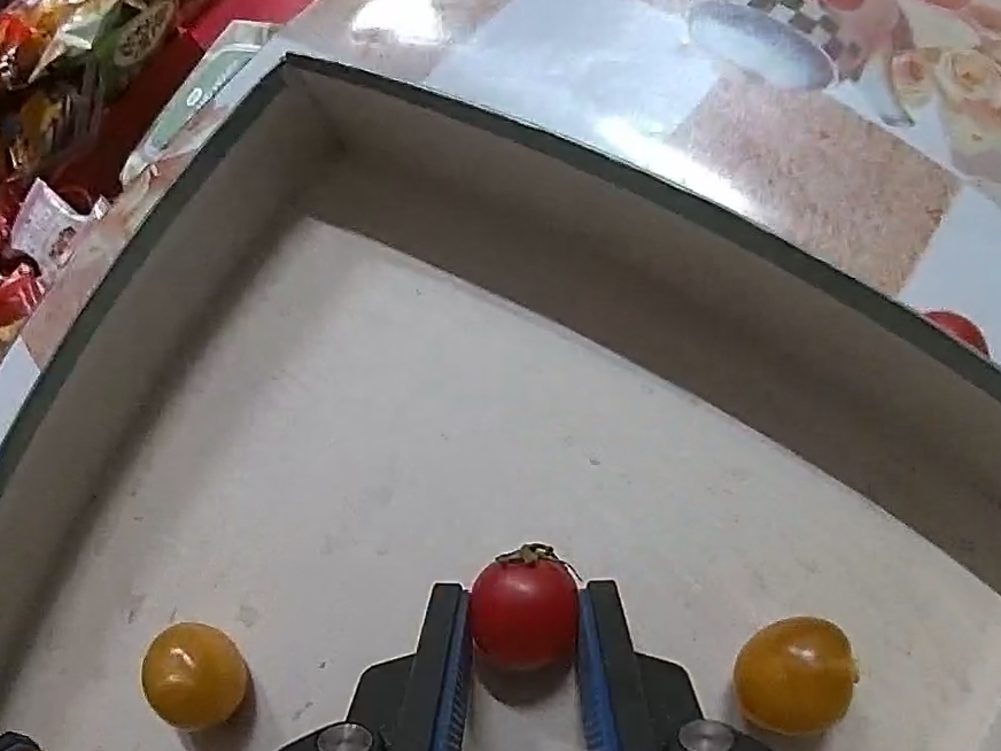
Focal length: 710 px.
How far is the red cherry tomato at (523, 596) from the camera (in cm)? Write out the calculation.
Physical span ≈ 2.1 cm
Opposite edges: (523, 547), (523, 668)
Apparent span = 668 - 547 = 121 px
Distance from the camera = focal length * physical span / apparent span = 710 * 2.1 / 121 = 12.3 cm
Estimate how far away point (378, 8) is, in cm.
18.6
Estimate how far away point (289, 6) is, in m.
0.466
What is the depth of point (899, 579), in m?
0.122
